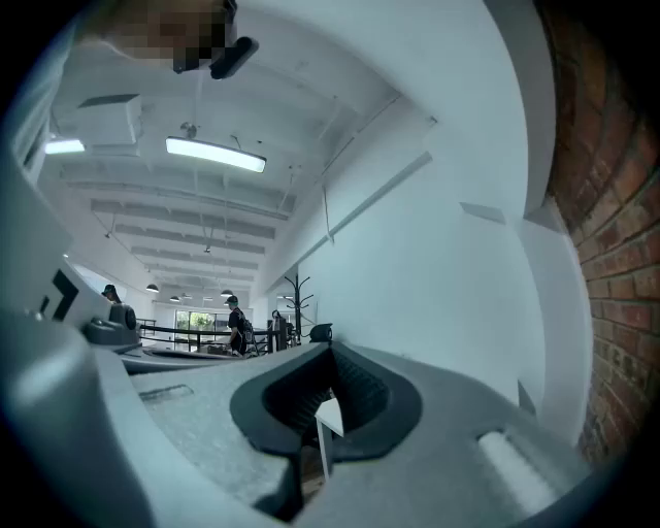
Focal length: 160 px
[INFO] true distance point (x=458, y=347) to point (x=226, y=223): 4.62 m.
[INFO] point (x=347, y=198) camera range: 1.65 m.
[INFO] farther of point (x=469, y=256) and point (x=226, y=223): Point (x=226, y=223).
